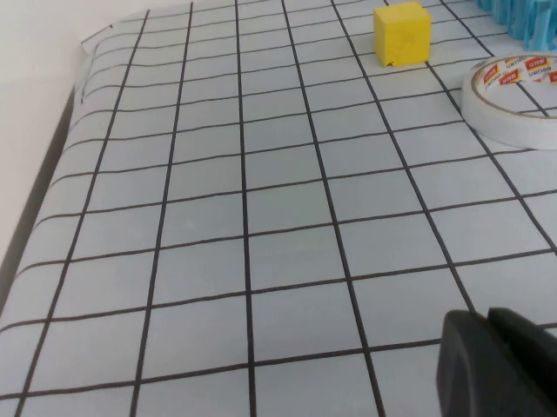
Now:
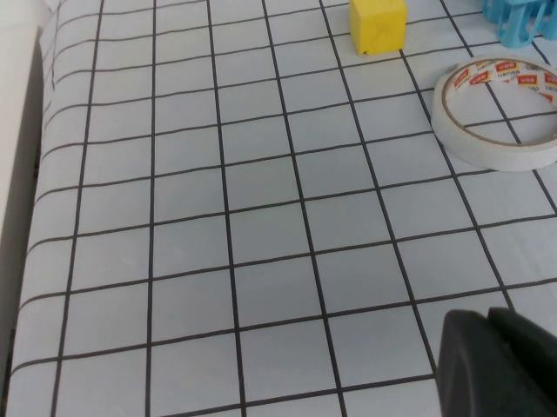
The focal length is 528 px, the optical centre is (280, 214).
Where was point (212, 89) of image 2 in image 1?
[237, 97]
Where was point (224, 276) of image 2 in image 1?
[237, 245]
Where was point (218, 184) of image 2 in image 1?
[237, 168]
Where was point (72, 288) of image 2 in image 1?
[73, 257]
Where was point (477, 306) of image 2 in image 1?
[526, 267]
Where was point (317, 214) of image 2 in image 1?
[341, 190]
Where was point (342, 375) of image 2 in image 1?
[369, 335]
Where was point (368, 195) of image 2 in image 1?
[396, 173]
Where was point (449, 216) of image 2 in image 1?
[487, 188]
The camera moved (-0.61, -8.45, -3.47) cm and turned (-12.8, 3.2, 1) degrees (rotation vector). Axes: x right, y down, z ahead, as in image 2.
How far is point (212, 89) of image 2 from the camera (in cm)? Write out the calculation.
Same point in image 1: (237, 97)
Lens distortion: small
Corrected for the turn = (237, 97) rotated by (12.8, -3.2, -1) degrees = (199, -36)
Shift in y = -36 - 89 = -125 px
Pixels from centre = -36 - 214 = -250 px
Depth = (focal length * move down - pixels from centre * move ahead) / shift = (528 * (-8.45) - (-250) * (-3.47)) / (-125) = (-4461.6 - 867.5) / (-125) = -5329.1 / (-125) = 42.6 cm
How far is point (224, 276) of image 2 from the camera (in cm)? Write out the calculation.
Same point in image 1: (237, 245)
Lens distortion: small
Corrected for the turn = (237, 245) rotated by (12.8, -3.2, -1) degrees = (206, 127)
Shift in y = 127 - 276 = -149 px
Pixels from centre = 127 - 214 = -87 px
Depth = (focal length * move down - pixels from centre * move ahead) / shift = (528 * (-8.45) - (-87) * (-3.47)) / (-149) = (-4461.6 - 301.89) / (-149) = -4763.49 / (-149) = 32.0 cm
